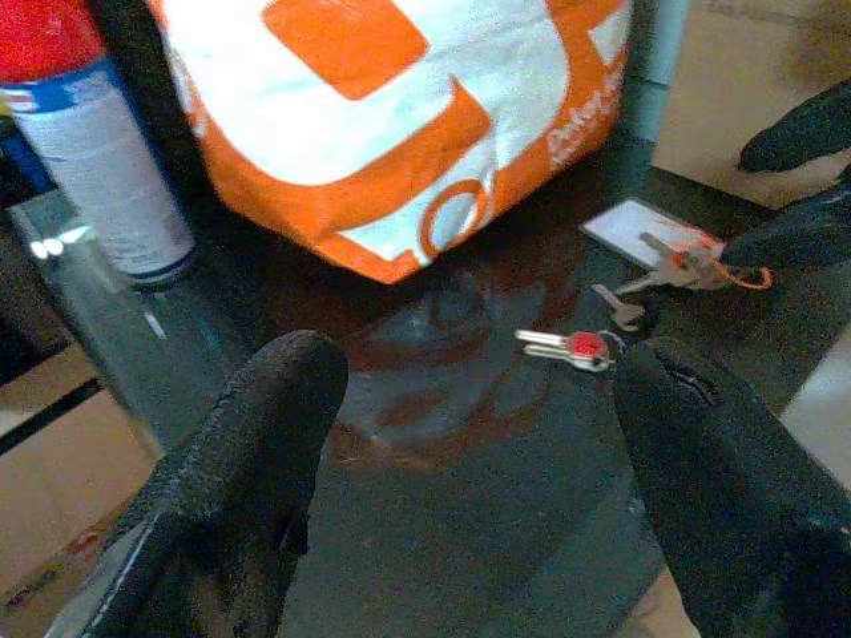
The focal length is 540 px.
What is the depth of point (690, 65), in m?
0.366
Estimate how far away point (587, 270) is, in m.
0.349
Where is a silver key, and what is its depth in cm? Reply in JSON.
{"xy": [628, 313], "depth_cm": 31.6}
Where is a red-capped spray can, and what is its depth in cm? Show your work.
Location: (60, 83)
Edges: (42, 157), (134, 114)
Span in pixels = √((134 - 42)² + (157 - 114)²) = 102 px
Actual span ≈ 5.3 cm
Distance from the camera = focal length × actual span / span in pixels = 540 × 5.3 / 102 = 28.1 cm
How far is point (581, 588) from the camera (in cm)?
22.6
